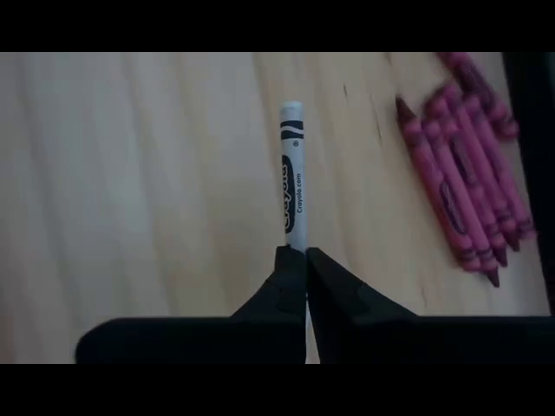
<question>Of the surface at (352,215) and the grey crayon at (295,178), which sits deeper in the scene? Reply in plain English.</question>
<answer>The surface at (352,215).</answer>
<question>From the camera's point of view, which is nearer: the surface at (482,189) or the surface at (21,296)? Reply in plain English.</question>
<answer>The surface at (21,296) is the nearer one.</answer>
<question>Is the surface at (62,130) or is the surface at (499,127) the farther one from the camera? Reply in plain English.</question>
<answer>The surface at (499,127), by depth.</answer>
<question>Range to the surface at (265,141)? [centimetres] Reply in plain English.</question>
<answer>Roughly 12.8 centimetres.</answer>
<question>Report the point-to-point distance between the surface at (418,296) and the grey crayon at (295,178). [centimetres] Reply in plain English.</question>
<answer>Just about 9.0 centimetres.</answer>
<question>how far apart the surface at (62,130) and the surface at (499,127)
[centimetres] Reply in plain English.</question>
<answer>Roughly 20.1 centimetres.</answer>
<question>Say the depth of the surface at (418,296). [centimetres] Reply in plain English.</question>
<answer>Its depth is about 13.7 centimetres.</answer>
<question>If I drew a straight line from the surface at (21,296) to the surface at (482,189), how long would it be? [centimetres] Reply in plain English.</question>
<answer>It's about 20.9 centimetres.</answer>
